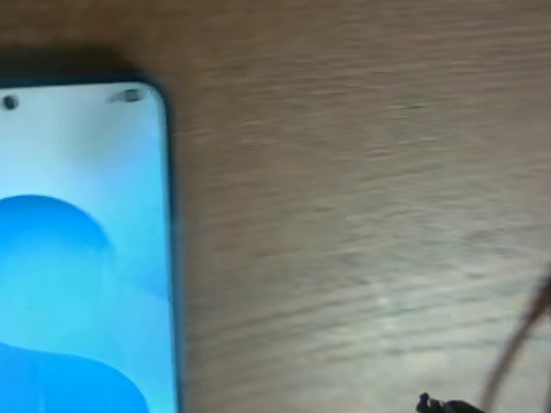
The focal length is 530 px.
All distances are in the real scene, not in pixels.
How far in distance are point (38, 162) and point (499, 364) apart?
0.179 metres

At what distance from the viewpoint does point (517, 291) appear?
0.200 m

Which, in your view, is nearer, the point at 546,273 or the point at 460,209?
the point at 460,209

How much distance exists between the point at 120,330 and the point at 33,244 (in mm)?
36

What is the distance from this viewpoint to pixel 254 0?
0.139m

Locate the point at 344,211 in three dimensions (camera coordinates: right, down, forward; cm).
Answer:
(2.0, 0.2, 16.7)

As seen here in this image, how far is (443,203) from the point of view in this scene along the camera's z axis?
0.178 m

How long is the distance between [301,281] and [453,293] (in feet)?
0.186

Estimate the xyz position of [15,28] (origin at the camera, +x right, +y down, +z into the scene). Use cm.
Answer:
(-6.2, -4.3, 12.2)

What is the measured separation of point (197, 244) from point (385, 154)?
6.2 cm

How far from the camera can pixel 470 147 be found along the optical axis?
17.5 centimetres

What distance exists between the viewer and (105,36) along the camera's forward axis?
12.9 cm

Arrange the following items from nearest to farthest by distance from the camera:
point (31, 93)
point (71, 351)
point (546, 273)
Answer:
1. point (31, 93)
2. point (71, 351)
3. point (546, 273)

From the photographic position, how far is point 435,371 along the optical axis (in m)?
0.201

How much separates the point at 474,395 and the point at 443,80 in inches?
4.79

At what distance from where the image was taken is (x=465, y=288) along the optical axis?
19.2 centimetres

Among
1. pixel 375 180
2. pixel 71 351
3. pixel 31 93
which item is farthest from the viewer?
pixel 375 180

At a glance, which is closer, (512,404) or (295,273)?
(295,273)

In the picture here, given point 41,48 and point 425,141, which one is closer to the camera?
point 41,48

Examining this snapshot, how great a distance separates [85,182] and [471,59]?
4.52 inches

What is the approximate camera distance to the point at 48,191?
0.421ft

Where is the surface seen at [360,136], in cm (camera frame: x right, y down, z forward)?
(2.4, -2.0, 16.1)

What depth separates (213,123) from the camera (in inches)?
5.72
